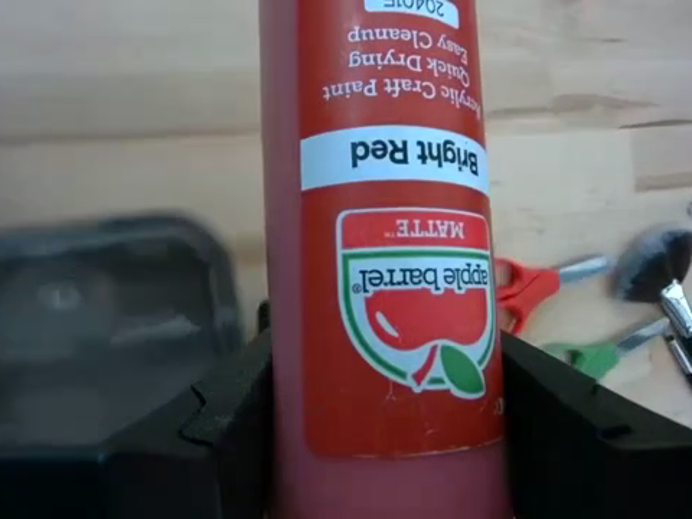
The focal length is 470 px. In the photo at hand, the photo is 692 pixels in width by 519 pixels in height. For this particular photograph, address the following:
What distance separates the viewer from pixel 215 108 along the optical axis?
0.23 meters

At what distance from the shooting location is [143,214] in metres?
0.23

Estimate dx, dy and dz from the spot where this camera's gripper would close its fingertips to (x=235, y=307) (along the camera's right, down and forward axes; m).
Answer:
(-0.065, 0.005, 0.135)

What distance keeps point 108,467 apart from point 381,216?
0.05m

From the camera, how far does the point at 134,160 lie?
22.6cm

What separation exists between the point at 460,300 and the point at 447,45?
44 millimetres

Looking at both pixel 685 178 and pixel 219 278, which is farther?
pixel 685 178

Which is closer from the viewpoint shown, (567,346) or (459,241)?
(459,241)

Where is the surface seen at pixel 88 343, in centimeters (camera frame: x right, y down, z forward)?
(-12.8, 4.2, 22.6)

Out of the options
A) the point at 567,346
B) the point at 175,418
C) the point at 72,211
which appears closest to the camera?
the point at 175,418

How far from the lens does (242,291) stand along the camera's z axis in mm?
246

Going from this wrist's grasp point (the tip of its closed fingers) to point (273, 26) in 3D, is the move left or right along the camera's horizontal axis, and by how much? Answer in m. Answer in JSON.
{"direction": "left", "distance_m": 0.020}

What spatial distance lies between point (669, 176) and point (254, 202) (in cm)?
28.5

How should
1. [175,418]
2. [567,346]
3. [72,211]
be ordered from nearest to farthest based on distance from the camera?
[175,418]
[72,211]
[567,346]

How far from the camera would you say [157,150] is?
0.23 meters

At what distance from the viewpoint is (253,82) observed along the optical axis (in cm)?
23.9

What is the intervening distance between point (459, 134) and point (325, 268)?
0.03m

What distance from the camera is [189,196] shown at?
0.23m

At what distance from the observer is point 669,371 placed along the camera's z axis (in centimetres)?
34.3

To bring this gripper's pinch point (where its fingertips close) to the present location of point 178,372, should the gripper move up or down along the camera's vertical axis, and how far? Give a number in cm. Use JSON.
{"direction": "down", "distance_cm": 3.9}

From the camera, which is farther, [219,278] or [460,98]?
[219,278]

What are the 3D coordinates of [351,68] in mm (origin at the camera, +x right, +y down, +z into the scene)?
(1, -31, 76)

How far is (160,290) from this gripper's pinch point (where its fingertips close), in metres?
0.16

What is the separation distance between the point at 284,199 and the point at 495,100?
0.784ft

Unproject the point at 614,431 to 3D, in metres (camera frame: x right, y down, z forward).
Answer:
(0.035, 0.022, 0.061)

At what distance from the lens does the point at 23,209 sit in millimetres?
213

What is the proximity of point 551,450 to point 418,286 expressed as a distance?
0.03 meters
